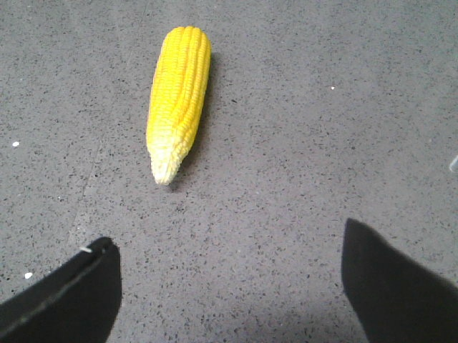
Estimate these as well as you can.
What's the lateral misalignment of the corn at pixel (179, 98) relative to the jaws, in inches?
2 in left, approximately.

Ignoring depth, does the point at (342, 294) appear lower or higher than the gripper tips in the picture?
In the picture, the point at (342, 294) appears lower than the gripper tips.

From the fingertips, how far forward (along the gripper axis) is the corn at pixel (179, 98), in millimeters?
Around 207 mm forward.

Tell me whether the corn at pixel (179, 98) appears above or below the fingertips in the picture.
In the picture, the corn at pixel (179, 98) is above the fingertips.

